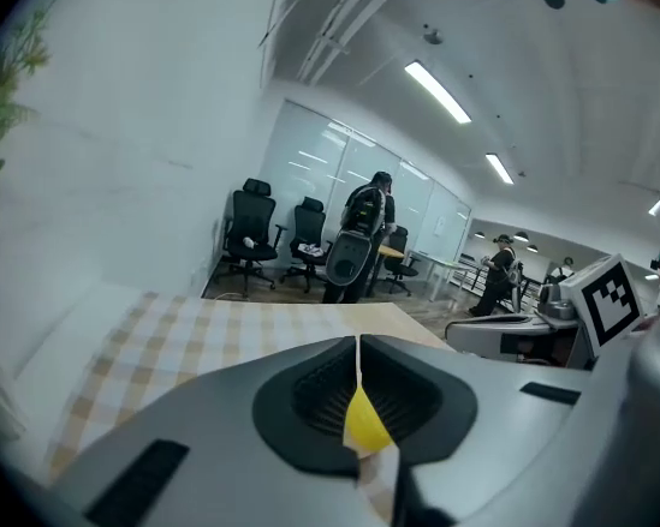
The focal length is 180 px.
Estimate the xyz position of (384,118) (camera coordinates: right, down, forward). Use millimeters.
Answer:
(711, -2040, 2007)

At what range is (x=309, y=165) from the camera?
1997 millimetres

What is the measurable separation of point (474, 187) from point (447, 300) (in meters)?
2.538

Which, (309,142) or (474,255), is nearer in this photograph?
(309,142)

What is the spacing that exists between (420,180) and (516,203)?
2368mm

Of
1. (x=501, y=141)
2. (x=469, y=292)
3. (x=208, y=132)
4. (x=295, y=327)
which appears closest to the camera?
(x=295, y=327)

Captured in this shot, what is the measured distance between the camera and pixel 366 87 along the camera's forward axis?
1.701m

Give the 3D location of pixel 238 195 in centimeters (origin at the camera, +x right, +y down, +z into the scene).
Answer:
(-92.9, -66.8, 167.3)

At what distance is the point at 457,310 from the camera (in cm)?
232.8

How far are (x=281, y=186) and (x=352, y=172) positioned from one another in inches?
36.70

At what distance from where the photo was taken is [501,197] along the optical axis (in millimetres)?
2680

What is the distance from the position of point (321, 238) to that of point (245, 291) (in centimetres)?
113.1

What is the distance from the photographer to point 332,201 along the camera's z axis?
222.8 cm

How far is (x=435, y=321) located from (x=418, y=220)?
5.463 feet

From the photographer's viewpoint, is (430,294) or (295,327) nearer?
(295,327)

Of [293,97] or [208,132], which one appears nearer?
[208,132]

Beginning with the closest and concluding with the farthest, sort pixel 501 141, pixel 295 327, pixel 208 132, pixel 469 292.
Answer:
pixel 295 327
pixel 208 132
pixel 501 141
pixel 469 292

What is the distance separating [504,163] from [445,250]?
1962mm

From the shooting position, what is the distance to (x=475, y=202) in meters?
3.081

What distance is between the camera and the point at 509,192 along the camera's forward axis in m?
2.534

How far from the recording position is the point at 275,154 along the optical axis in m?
1.832

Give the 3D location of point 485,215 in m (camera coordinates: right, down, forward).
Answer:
(3.329, -1.000, 2.996)

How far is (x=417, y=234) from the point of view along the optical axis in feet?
9.238
